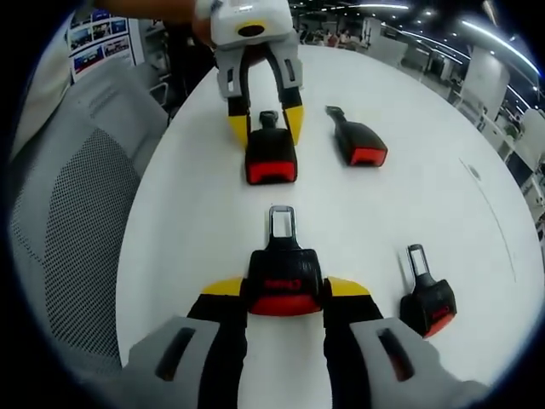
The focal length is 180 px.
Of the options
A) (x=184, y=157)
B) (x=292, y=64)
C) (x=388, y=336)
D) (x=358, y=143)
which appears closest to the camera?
(x=388, y=336)

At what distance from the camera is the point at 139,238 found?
0.482ft

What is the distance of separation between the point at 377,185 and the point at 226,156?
0.189 meters

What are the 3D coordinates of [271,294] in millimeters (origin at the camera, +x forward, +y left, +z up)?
(103, 4, -56)

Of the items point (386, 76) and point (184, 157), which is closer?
point (184, 157)

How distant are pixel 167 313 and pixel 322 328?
0.125 meters

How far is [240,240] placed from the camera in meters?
0.151

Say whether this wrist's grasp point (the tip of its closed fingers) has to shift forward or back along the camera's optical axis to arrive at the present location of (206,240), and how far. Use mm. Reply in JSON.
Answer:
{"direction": "forward", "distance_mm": 25}

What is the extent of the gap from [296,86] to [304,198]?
0.120 m

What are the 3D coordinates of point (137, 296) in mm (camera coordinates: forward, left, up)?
(111, 130, -86)

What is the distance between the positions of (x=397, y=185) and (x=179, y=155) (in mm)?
295

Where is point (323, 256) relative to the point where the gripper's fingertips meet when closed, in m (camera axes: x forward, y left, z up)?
(0.018, -0.033, 0.018)

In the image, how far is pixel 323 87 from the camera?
353 millimetres

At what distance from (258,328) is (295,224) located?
0.311 feet

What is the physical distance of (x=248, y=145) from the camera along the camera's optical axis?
0.188 meters

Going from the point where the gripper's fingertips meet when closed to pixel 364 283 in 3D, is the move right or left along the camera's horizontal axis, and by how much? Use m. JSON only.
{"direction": "right", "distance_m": 0.068}

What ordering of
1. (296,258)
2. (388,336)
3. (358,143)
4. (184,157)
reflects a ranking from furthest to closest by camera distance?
(184,157)
(358,143)
(296,258)
(388,336)

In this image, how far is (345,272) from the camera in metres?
0.135

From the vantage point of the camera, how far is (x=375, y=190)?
186mm

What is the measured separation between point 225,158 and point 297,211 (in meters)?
0.115

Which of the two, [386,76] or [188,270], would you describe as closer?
[188,270]

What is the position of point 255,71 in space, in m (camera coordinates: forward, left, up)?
(0.450, 0.070, 0.414)

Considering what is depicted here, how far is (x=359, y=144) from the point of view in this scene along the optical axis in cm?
18.2

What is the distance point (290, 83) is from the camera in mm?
160

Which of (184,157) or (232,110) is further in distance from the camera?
(184,157)

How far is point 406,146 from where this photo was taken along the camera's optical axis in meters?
0.239

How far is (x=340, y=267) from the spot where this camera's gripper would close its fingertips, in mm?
50
